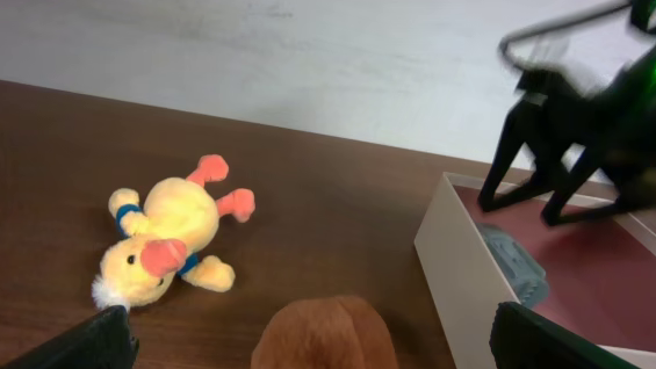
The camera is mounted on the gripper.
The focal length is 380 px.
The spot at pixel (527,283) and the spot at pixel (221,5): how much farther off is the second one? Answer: 9 inches
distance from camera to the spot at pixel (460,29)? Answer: 22 inches
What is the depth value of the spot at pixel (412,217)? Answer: 18 inches
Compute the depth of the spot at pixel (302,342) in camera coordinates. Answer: 8 inches
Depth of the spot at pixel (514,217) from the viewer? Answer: 16 inches
